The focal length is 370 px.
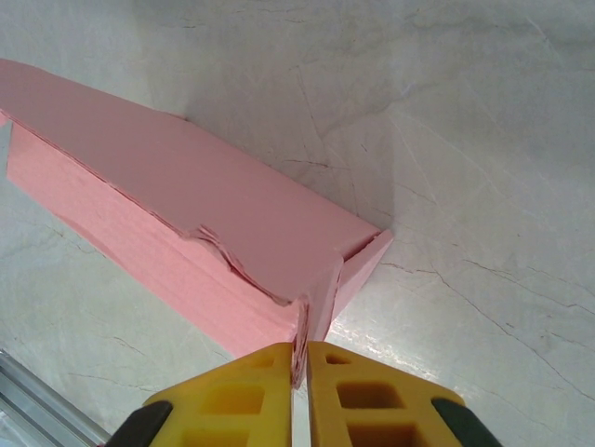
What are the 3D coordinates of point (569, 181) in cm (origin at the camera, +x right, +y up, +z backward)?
(12.5, 2.0, -16.4)

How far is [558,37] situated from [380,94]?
3.09 inches

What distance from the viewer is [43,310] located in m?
0.328

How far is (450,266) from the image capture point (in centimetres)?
18.9

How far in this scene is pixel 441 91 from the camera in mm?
180

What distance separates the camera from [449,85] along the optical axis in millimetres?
178

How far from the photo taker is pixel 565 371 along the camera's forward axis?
0.572 ft

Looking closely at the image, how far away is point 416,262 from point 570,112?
9.7 cm

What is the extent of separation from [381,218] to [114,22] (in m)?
0.227

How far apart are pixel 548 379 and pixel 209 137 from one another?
0.224 meters

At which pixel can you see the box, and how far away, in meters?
[186,233], 0.096 meters

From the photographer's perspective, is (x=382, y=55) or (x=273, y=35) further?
(x=273, y=35)

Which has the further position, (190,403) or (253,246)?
(253,246)

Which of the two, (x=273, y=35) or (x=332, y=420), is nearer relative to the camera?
(x=332, y=420)

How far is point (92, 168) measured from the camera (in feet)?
0.348

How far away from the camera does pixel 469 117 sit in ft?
0.579

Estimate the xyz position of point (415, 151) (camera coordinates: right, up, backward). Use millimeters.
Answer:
(63, 38, -188)

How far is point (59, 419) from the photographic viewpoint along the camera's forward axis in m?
0.342
